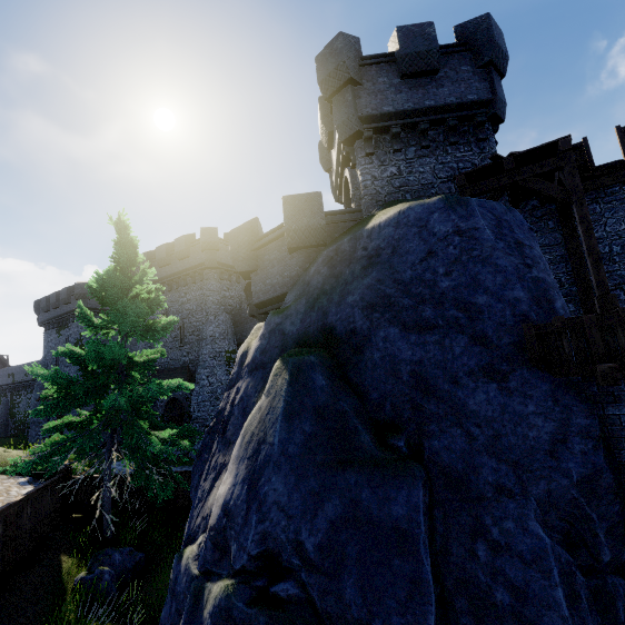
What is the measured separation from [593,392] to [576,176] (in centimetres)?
642

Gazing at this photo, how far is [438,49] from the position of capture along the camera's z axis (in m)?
12.6

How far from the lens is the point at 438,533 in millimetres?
5942

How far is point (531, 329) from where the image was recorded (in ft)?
22.9

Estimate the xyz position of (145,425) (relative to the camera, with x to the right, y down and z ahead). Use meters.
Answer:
(-5.37, 3.60, 11.17)

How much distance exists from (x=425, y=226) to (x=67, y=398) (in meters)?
11.2

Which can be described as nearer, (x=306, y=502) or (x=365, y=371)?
(x=306, y=502)

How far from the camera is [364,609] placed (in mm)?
5202

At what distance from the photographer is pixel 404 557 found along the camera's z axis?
219 inches

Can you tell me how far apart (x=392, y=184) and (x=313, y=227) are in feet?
11.4

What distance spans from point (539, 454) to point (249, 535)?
5.04m

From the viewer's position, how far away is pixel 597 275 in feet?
30.9

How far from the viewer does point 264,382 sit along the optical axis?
926cm

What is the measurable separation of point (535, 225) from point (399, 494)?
11.6 meters

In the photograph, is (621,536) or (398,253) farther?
(398,253)

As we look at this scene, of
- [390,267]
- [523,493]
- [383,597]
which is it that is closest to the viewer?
[383,597]

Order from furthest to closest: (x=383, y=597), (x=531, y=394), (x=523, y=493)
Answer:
(x=531, y=394), (x=523, y=493), (x=383, y=597)

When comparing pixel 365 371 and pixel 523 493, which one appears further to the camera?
pixel 365 371

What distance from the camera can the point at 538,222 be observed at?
13.2m

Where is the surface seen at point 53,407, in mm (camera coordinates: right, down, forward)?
(-7497, 2747, 9973)

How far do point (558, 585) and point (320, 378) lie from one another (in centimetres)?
471

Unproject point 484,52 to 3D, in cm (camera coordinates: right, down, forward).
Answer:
(605, -921, 1277)

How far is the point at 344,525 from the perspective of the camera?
19.2 ft
